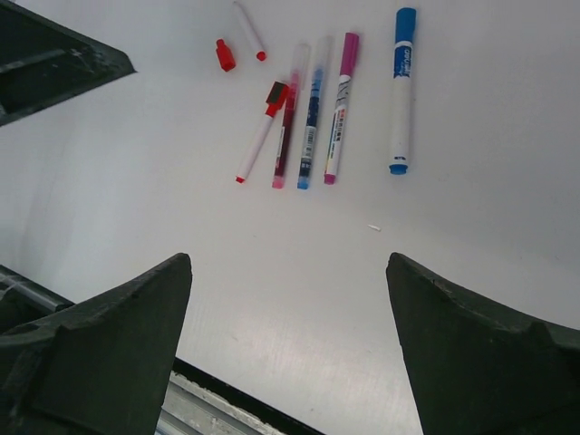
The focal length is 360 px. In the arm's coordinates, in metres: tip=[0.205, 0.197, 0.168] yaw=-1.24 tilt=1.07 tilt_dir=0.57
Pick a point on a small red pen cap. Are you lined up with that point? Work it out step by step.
Small red pen cap: at (276, 99)
Where the gripper would land if it went straight down: (364, 259)
Offset right in the picture ≈ -0.079 m
Offset up in the picture ≈ 0.153 m
Picture right, in the arm's axes = (cos(yaw), sin(yaw)) = (cos(-1.24), sin(-1.24)) = (0.325, -0.946)
Picture up, in the arm's axes = (-sin(yaw), cos(yaw)) = (0.946, 0.325)
Move = offset right × picture right + offset up × picture up = -0.079 × (0.325, -0.946) + 0.153 × (0.946, 0.325) = (0.119, 0.124) m
Target = tip + move = (0.205, 0.197) + (0.119, 0.124) = (0.324, 0.321) m
Length of the move = √(0.119² + 0.124²) = 0.172 m
Lined up (within 0.02 m)? 0.172 ≥ 0.02, so no
